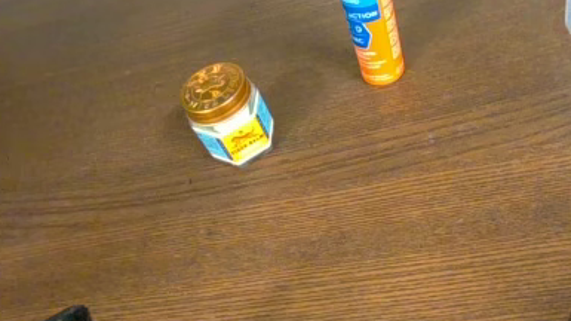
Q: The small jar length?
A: 5.9 centimetres
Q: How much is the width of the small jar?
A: 4.2 centimetres
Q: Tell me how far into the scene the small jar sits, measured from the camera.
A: 26.2 centimetres
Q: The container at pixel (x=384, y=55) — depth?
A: 29.0 centimetres
